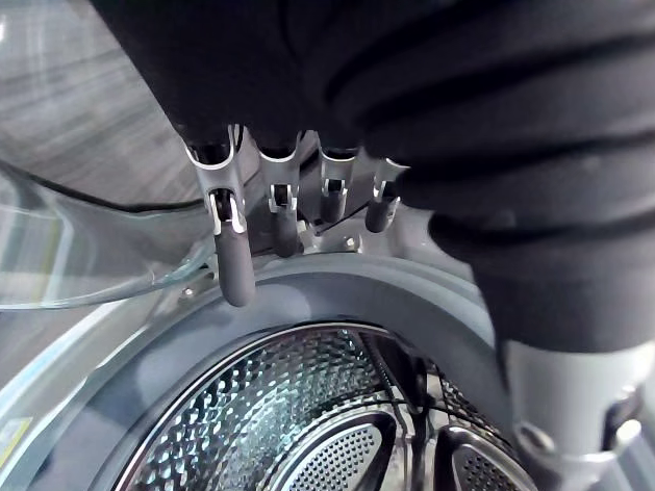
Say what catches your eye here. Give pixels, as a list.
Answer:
- swung-out glass door (80,248)

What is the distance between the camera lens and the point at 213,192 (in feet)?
0.413

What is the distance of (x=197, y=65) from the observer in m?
0.075

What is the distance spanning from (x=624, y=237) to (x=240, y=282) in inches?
5.03

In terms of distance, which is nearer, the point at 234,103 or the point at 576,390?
the point at 576,390

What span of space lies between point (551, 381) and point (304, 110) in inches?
3.20

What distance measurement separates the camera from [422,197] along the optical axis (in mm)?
66

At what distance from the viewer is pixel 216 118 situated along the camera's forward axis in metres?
0.091

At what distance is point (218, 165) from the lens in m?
0.118

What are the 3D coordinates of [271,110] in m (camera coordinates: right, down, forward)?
(-0.014, -0.034, 0.082)

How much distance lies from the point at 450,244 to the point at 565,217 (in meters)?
0.021

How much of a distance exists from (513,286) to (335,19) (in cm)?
5.7

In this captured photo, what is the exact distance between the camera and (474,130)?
0.177 feet

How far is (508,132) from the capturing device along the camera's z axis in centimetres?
5.3

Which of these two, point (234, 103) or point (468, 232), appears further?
point (234, 103)

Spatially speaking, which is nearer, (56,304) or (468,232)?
(468,232)

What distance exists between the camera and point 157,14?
0.211ft

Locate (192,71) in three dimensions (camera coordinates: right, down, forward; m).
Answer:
(-0.032, -0.041, 0.077)
